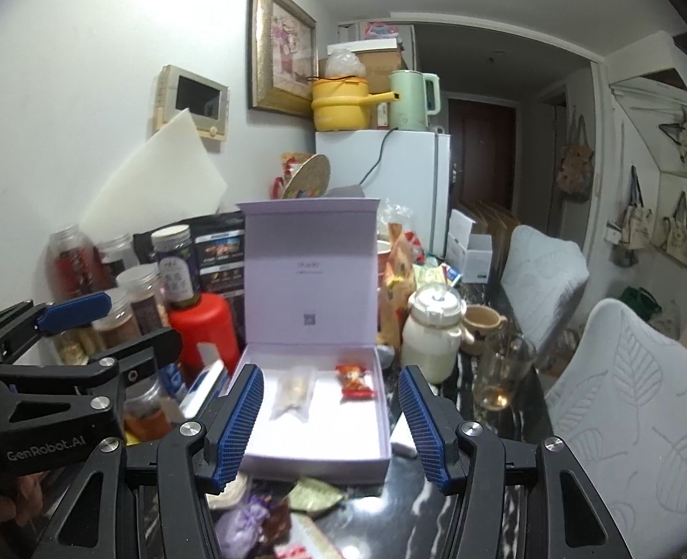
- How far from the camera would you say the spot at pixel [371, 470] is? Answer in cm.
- 28.7 centimetres.
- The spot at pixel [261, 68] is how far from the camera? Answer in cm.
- 67.1 centimetres.
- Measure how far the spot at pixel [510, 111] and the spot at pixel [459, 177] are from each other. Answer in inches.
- 46.9 inches.
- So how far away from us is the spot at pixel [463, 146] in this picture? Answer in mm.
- 3287 millimetres.
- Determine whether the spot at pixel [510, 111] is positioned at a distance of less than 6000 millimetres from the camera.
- Yes.
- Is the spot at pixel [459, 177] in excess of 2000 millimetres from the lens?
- Yes.
